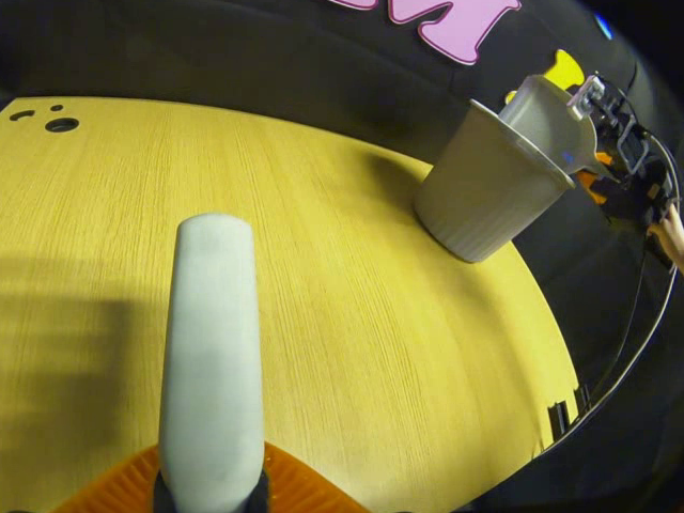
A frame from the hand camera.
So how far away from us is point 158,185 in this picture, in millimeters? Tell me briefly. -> Maybe 365 mm.
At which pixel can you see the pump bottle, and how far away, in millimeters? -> I don't see any pump bottle in this image.
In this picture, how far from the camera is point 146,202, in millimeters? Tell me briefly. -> Approximately 336 mm.
